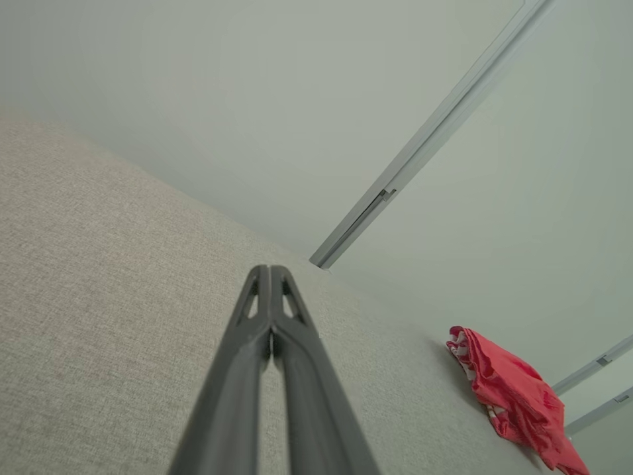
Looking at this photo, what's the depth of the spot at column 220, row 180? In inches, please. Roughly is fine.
About 28 in
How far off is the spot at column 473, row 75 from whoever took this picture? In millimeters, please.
About 699 mm
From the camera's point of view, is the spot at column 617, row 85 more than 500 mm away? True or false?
True
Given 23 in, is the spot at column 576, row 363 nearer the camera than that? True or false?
False
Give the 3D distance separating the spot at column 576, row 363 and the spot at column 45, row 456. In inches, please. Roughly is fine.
About 59 in
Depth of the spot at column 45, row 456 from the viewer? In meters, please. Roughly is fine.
About 0.13 m
